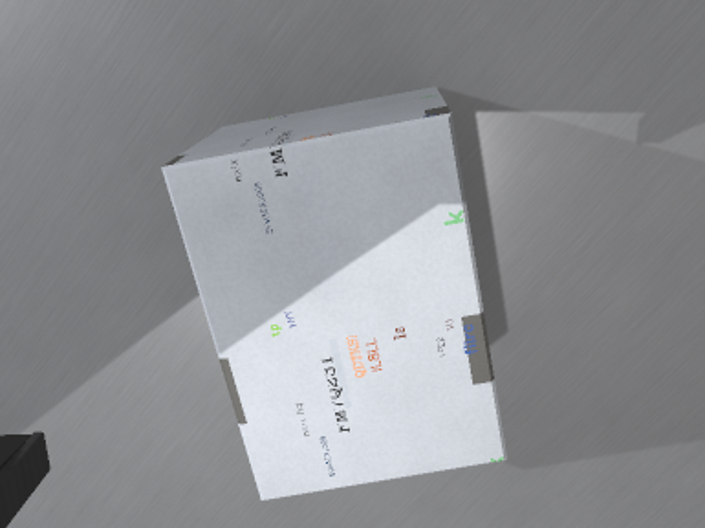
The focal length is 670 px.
Along the gripper's pointing direction, how far is the fingertip plane from the box at pixel (343, 292)?
(A) 0.122 m (B) 0.056 m
B
Are the gripper and the box at pixel (343, 292) aligned to within 0.03 m?
(A) No (B) Yes
B
What's the planar correction from the current tool axis to the spot at (55, 110)?
(A) left 0.090 m, down 0.028 m (B) left 0.090 m, up 0.028 m (C) right 0.090 m, down 0.028 m (D) right 0.090 m, up 0.028 m
B
